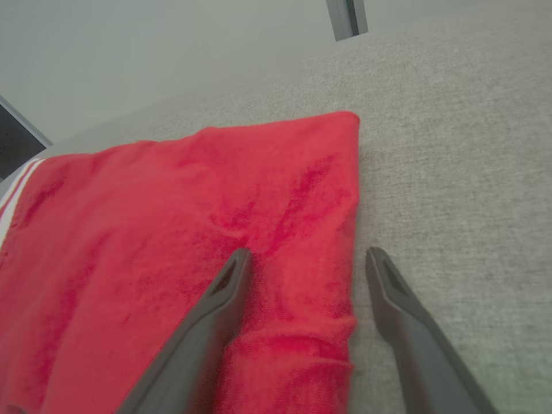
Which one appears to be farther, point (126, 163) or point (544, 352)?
point (126, 163)

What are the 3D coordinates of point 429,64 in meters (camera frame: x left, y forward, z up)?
(-0.096, 0.174, 0.090)

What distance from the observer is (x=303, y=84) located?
220 millimetres

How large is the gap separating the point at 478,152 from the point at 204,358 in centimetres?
12.6

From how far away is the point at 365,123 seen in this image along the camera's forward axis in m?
0.15

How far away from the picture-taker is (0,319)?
126 mm

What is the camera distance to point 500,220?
0.09 meters

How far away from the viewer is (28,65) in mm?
785

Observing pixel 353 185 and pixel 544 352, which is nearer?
pixel 544 352

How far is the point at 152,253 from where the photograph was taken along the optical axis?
10.5 centimetres

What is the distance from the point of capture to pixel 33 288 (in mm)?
126

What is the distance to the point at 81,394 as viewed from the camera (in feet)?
0.28

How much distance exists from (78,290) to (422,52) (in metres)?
0.23

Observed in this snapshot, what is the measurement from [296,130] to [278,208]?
0.04m

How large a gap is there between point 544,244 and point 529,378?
1.63 inches

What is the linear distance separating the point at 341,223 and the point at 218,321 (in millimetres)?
50

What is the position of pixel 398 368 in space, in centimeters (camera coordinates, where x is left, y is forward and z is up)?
(-3.2, 6.8, -4.3)

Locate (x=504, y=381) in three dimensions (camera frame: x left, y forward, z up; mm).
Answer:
(-59, 63, -45)

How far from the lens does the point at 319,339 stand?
0.245 ft

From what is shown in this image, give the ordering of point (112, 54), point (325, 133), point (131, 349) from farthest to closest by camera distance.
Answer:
1. point (112, 54)
2. point (325, 133)
3. point (131, 349)

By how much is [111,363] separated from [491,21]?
285mm

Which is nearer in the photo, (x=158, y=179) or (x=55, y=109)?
(x=158, y=179)

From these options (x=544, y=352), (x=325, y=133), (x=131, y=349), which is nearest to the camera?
(x=544, y=352)
